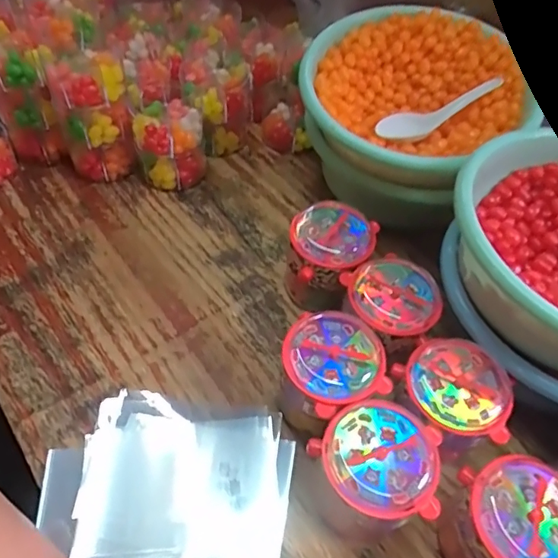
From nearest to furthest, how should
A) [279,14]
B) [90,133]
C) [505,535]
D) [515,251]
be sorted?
[505,535], [515,251], [90,133], [279,14]

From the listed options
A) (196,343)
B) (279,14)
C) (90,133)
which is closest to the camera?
(196,343)

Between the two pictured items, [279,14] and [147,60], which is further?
[279,14]

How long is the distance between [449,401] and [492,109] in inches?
9.42

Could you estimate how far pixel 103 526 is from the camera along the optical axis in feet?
1.018

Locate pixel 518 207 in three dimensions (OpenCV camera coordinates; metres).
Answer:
(0.174, -0.052, 0.365)

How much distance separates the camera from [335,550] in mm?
312

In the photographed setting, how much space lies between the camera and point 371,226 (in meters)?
0.383

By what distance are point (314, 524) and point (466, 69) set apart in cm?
37.1

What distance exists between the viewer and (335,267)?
36.3 cm

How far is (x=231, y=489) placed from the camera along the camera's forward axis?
32.9cm

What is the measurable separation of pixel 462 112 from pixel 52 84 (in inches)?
13.22

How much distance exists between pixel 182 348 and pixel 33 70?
0.273m

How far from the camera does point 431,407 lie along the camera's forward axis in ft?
1.002

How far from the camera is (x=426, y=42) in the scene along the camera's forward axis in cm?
42.5

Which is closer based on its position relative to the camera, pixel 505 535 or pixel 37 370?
pixel 505 535

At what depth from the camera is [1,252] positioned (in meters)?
0.434

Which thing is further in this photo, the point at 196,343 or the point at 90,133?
the point at 90,133

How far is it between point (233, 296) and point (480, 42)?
0.293m

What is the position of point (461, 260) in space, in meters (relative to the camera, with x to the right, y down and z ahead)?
(0.127, -0.013, 0.349)

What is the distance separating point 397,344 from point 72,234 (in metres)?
0.299

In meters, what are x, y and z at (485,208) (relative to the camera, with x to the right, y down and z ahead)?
(0.151, -0.052, 0.369)

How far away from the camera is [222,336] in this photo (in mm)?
395
